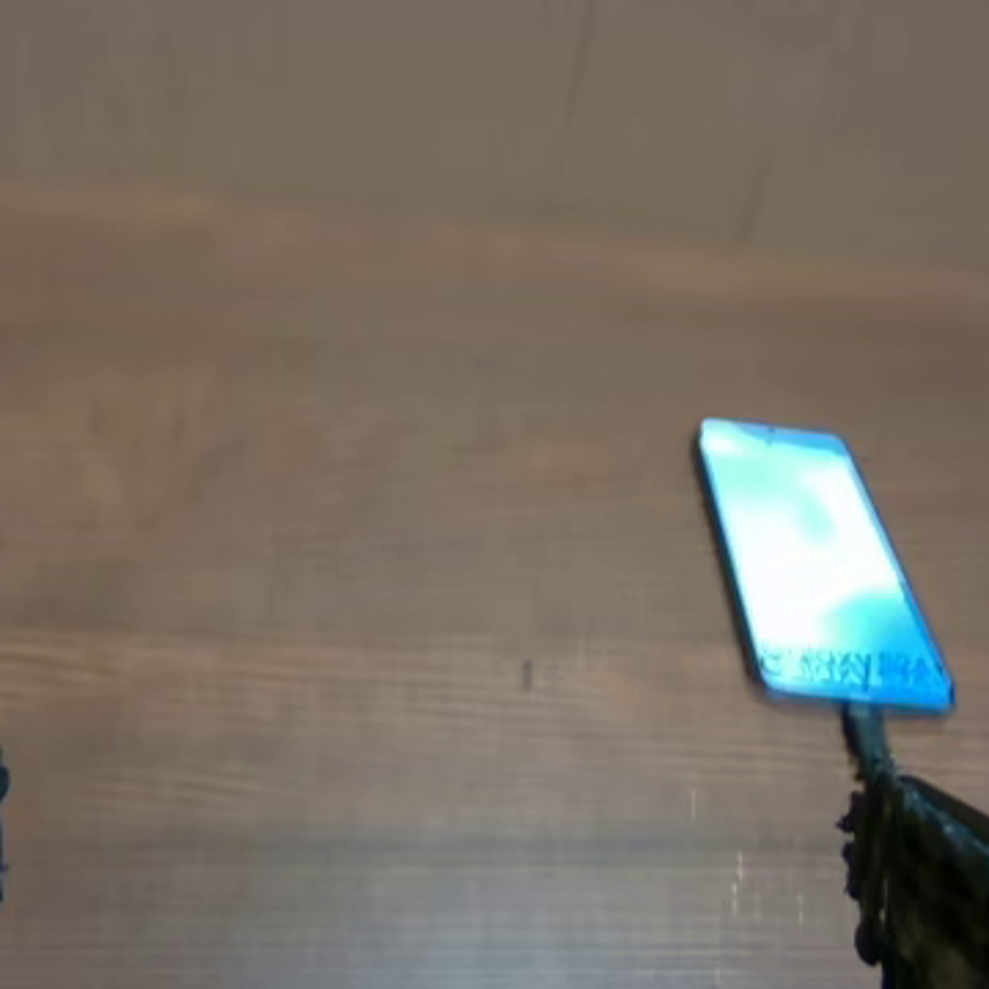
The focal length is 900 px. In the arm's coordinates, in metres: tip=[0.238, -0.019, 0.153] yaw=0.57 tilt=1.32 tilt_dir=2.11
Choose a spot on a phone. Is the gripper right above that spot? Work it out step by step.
Phone: at (828, 614)
Where the gripper would land: below the image
Error right in the image ≈ 0.178 m
Error up in the image ≈ 0.187 m
Image right, in the arm's axes = (cos(yaw), sin(yaw)) = (cos(0.57), sin(0.57)) = (0.842, 0.540)
Image up, in the arm's axes = (-sin(yaw), cos(yaw)) = (-0.540, 0.842)
Move = error right · image right + error up · image up = 0.178 · (0.842, 0.540) + 0.187 · (-0.540, 0.842) = (0.049, 0.254) m
Target = tip + move = (0.238, -0.019) + (0.049, 0.254) = (0.287, 0.235) m
Length of the move = √(0.049² + 0.254²) = 0.259 m
Lined up (within 0.02 m)? 0.259 ≥ 0.02, so no
